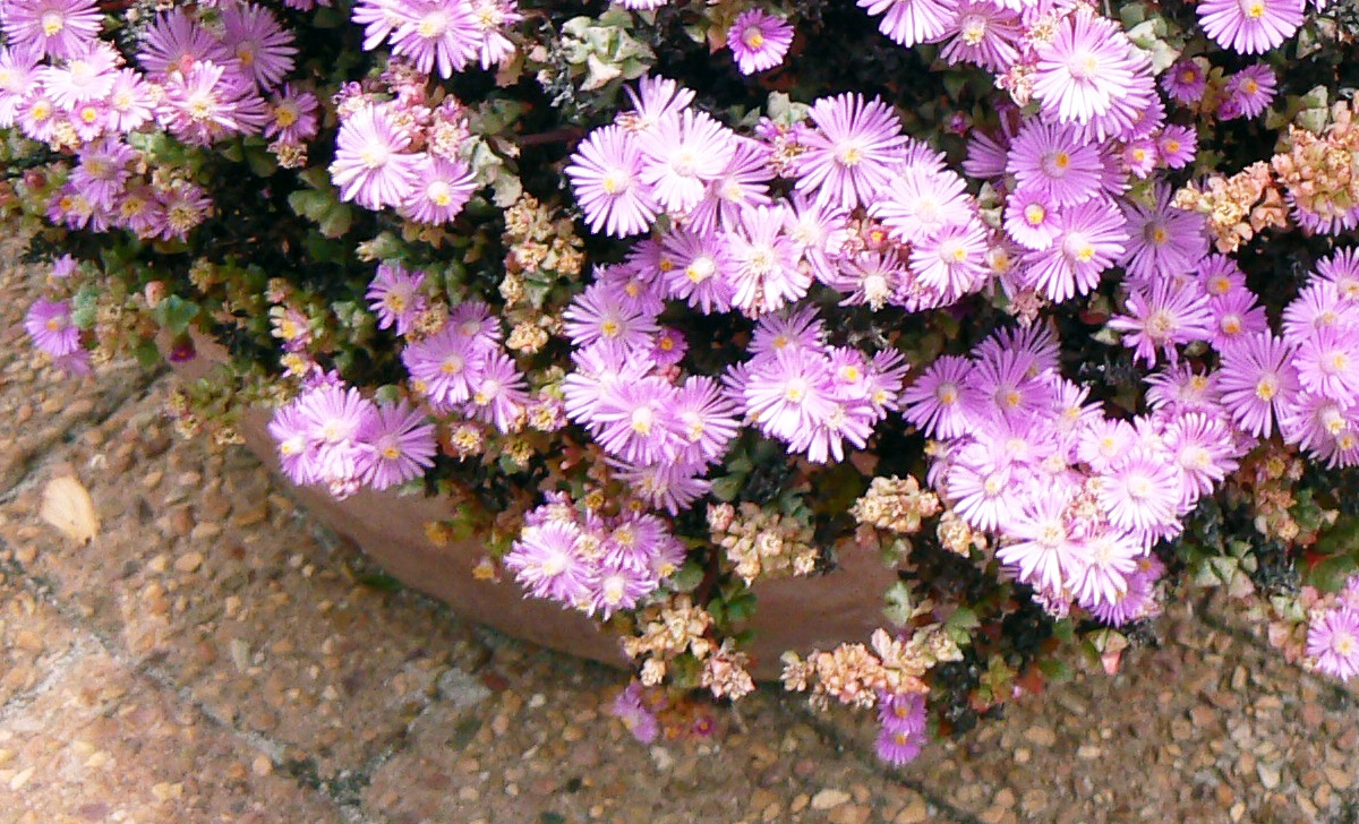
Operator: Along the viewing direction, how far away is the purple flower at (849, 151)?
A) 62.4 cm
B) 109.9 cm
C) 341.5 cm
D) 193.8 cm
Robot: A) 62.4 cm
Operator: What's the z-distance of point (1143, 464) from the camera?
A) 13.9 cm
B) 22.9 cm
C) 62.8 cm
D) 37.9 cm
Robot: C) 62.8 cm
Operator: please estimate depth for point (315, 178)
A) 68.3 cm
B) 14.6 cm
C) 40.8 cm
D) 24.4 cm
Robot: A) 68.3 cm
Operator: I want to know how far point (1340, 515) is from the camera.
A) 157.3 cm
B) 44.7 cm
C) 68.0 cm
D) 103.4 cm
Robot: C) 68.0 cm
